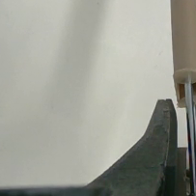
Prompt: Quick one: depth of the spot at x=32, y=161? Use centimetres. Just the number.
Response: 27.8

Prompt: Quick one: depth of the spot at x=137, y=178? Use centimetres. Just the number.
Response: 8.6

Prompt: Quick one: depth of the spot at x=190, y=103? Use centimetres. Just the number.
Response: 14.0

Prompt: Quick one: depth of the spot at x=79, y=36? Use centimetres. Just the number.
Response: 30.3

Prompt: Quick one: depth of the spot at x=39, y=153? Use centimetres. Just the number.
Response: 28.1

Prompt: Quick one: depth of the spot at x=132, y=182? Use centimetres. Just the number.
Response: 8.4

